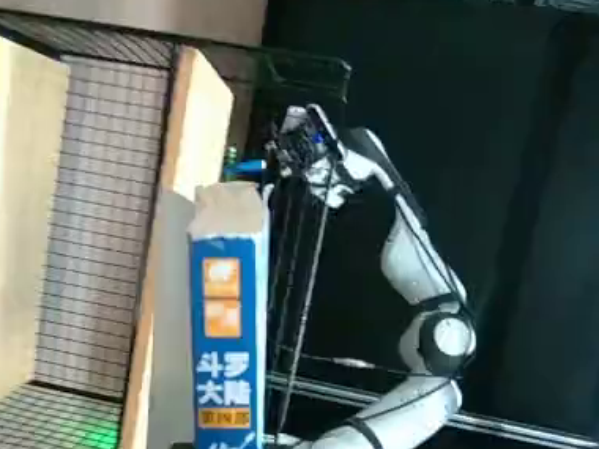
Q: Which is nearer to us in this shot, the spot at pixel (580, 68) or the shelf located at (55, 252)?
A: Looks like the shelf located at (55, 252).
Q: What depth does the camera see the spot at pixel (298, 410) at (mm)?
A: 1739 millimeters or so.
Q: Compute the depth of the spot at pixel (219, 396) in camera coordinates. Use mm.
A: 124 millimeters, roughly.
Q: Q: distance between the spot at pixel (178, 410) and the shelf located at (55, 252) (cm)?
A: Best guess: 42.3 centimeters.
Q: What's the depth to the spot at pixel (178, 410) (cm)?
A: The depth is 17.1 centimeters.
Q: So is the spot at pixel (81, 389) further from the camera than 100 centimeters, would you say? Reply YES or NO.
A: NO
